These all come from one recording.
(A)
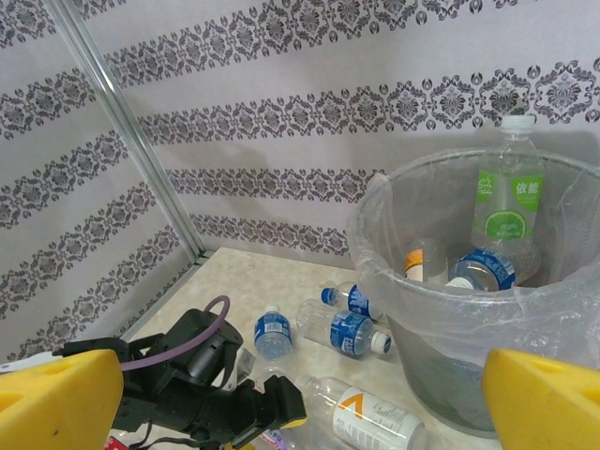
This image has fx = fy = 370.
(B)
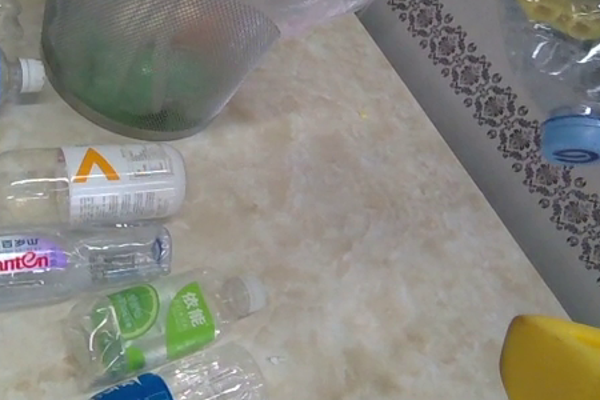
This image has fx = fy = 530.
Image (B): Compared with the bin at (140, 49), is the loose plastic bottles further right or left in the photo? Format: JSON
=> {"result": "left"}
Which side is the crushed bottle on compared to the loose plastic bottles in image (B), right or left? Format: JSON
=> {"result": "right"}
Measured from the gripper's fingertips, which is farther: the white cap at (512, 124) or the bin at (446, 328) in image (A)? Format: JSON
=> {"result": "white cap"}
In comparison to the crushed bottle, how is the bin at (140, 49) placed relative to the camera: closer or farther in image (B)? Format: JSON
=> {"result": "farther"}
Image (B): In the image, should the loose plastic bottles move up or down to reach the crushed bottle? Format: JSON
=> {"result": "up"}
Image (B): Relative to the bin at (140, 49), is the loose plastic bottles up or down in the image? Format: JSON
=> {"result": "down"}
